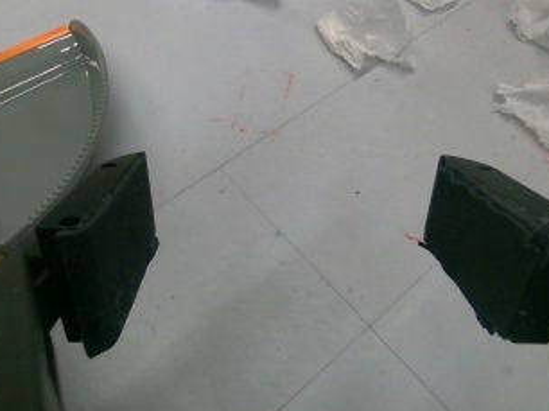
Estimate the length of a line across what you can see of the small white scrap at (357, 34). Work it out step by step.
Actual size ≈ 4.7 cm
Opposite edges: (322, 36), (410, 33)
Size in pixels = √((410 - 322)² + (36 - 33)²) = 88 px
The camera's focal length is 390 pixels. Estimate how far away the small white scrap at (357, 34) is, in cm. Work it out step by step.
Distance = focal length × actual size / size in pixels = 390 × 4.7 / 88 = 20.8 cm
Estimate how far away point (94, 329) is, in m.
0.08
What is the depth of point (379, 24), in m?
0.22
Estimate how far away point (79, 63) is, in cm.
21.2
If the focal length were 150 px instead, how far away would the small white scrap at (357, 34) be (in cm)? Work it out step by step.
Distance = focal length × actual size / size in pixels = 150 × 4.7 / 88 = 8.0 cm
